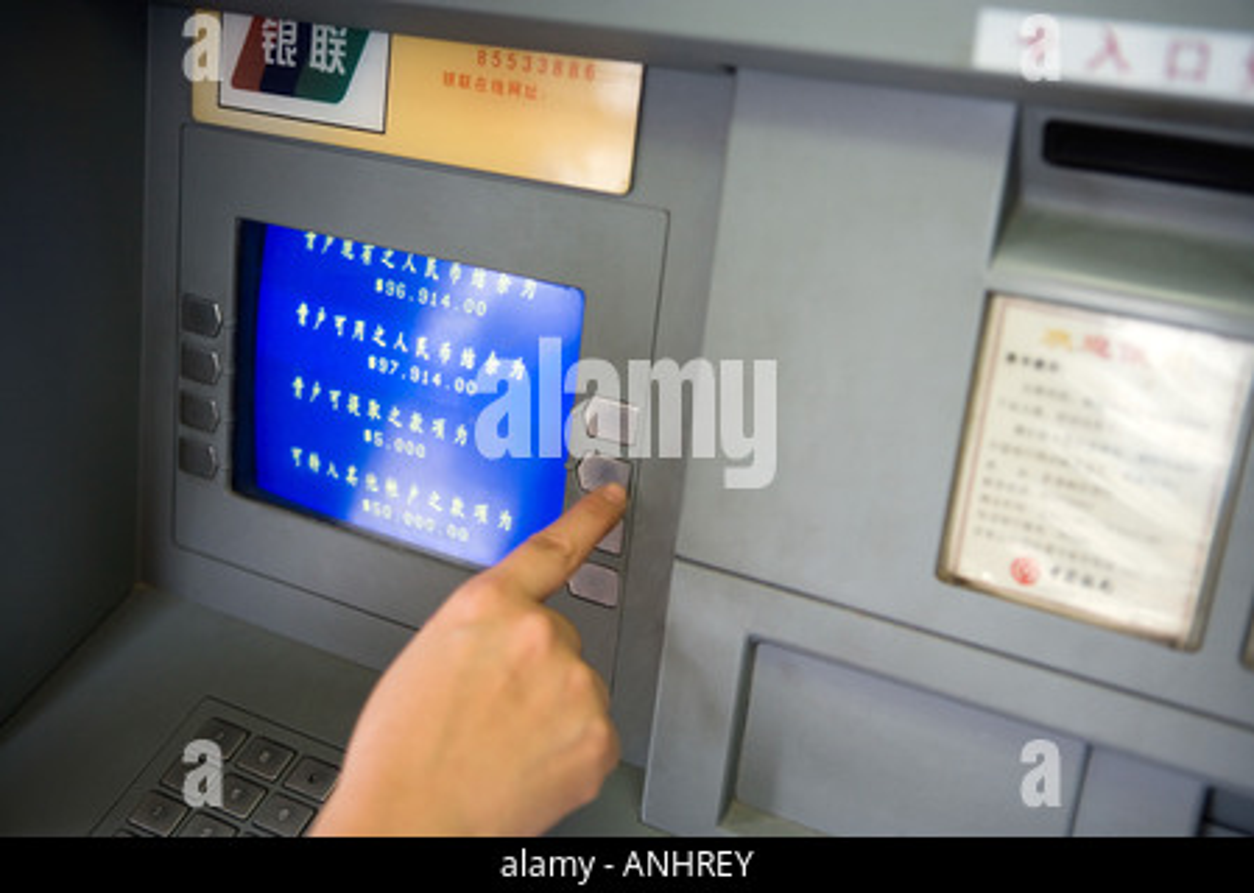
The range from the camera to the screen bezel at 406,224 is 1.175 metres.
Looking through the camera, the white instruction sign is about 0.961 metres away.
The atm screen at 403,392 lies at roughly 1.191 metres from the camera.
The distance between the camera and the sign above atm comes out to 1.145 metres.
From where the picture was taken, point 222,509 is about 1.298 metres away.
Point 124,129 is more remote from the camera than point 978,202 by 0.284 metres.
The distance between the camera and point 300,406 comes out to 1.239 metres.
